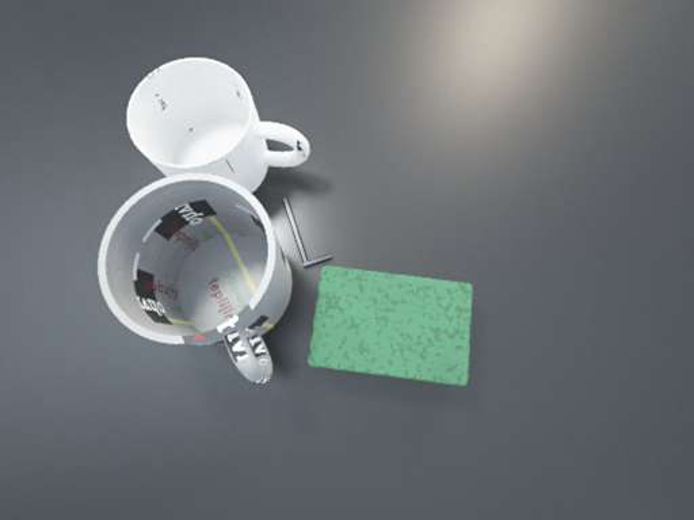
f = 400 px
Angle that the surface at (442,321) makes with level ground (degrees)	0
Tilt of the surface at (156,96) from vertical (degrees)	0
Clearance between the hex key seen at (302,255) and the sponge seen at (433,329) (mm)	10
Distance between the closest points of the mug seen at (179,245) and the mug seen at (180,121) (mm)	16
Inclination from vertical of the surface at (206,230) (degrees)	2
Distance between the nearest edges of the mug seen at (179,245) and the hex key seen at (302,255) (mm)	10
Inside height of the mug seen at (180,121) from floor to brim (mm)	59
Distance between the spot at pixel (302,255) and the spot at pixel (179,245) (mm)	82
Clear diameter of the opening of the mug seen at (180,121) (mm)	74
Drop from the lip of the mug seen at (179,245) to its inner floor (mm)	82
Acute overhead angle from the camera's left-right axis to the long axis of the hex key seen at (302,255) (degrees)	71
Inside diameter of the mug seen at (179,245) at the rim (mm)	81
